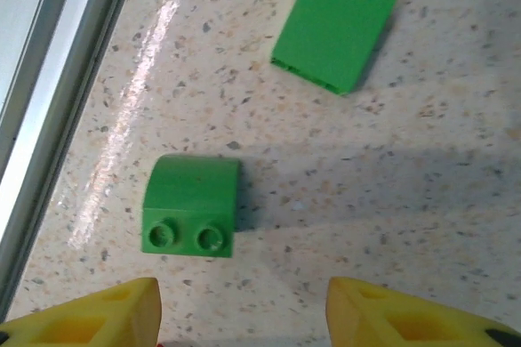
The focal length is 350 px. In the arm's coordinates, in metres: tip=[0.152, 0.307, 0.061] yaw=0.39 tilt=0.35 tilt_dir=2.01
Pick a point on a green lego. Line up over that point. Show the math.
Green lego: pixel (344, 5)
Where the gripper would land: (244, 234)
Gap right in the picture: about 0.037 m
Gap up in the picture: about 0.087 m
Picture right, in the arm's axes = (cos(yaw), sin(yaw)) = (cos(0.39), sin(0.39)) = (0.925, 0.380)
Picture up, in the arm's axes = (-sin(yaw), cos(yaw)) = (-0.380, 0.925)
Move = gap right * picture right + gap up * picture up = 0.037 * (0.925, 0.380) + 0.087 * (-0.380, 0.925) = (0.001, 0.095) m
New position = tip + move = (0.152, 0.307) + (0.001, 0.095) = (0.153, 0.402) m
Length of the move = sqrt(0.001^2 + 0.095^2) = 0.095 m
Lined up to begin with (within 0.02 m)? 0.095 >= 0.02, so no
